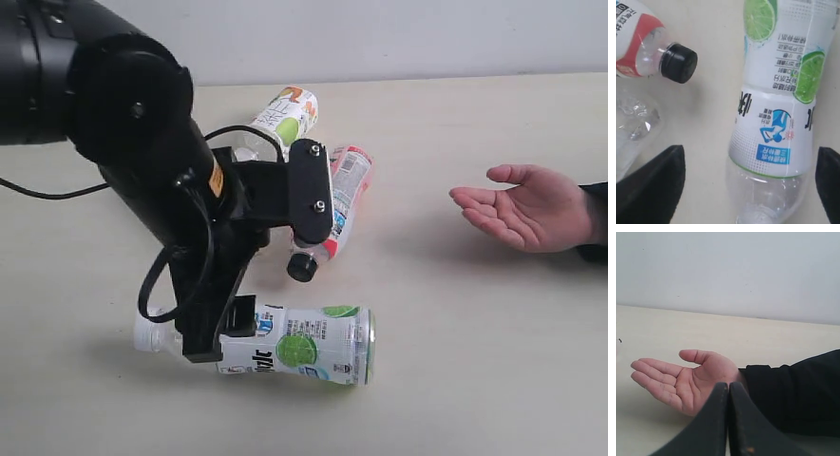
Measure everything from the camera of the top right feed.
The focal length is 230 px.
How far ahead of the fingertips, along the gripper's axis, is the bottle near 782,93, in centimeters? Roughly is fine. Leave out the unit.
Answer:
5
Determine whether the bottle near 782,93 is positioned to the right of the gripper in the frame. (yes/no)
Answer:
Yes.
